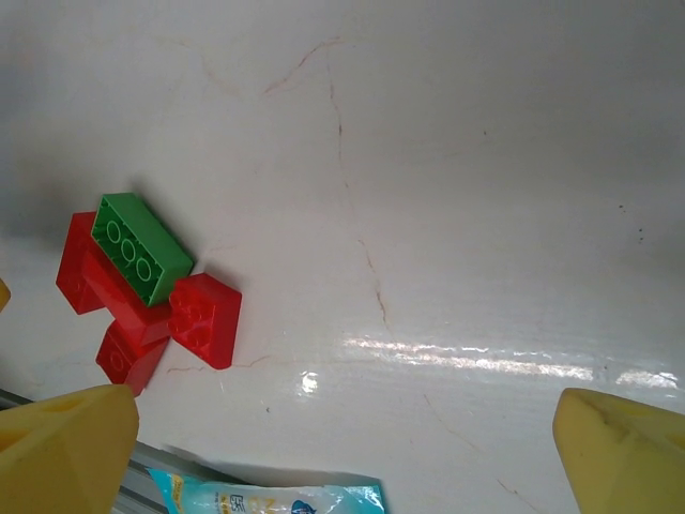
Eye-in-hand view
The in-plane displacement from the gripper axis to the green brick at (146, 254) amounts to 11.0 centimetres to the left and 3.1 centimetres down.
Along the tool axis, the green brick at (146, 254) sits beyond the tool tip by 13.8 centimetres.
